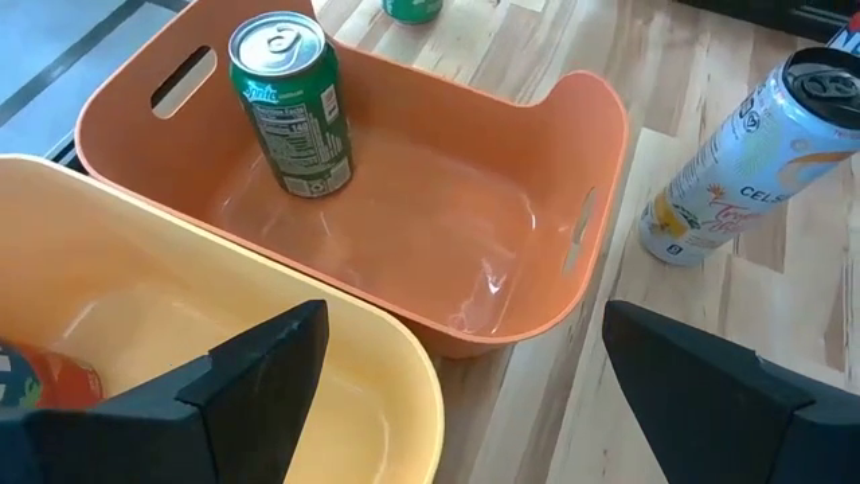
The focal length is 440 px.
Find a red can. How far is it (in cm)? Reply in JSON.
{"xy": [49, 381], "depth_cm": 22.2}
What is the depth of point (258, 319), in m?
0.281
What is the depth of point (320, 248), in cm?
32.8
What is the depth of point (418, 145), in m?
0.366
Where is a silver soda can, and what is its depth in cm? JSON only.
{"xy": [786, 136], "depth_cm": 21.5}
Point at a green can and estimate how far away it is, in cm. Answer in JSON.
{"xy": [282, 53], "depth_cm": 24.8}
